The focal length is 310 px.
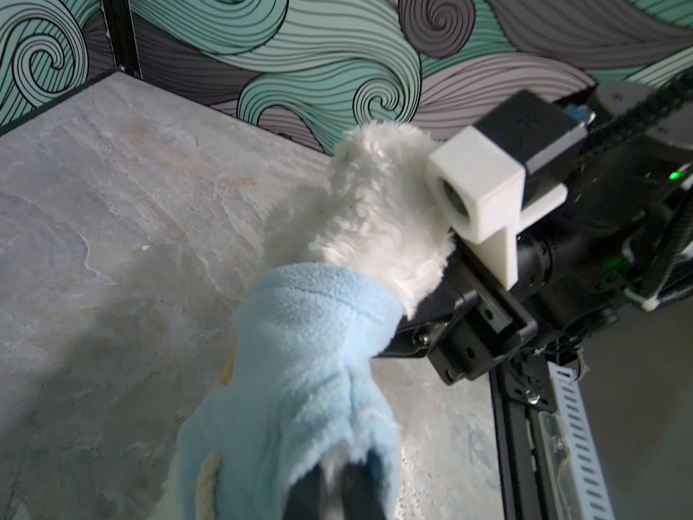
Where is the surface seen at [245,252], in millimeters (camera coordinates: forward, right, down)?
(405, -135, -8)

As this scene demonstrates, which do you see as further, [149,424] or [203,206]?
[203,206]

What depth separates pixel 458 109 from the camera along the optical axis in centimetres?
58.3

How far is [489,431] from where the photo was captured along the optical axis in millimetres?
364

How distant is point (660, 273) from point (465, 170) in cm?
15.9

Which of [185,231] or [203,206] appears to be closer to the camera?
[185,231]

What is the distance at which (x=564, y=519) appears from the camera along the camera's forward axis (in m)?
0.33

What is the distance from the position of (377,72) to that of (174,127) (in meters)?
0.36

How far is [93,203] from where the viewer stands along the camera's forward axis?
378mm

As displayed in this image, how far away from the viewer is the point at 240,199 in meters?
0.46

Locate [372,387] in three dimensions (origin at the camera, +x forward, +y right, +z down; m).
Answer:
(0.089, 0.007, 0.034)

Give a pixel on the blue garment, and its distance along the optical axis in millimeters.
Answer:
(303, 364), 92 millimeters

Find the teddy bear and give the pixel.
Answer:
(370,210)

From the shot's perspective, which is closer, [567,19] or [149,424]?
[149,424]

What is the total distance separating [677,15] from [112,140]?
31.94 inches

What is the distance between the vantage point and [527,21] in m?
0.49

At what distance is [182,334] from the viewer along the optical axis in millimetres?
319

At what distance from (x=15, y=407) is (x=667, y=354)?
2.795ft

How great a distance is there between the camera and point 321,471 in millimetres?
73
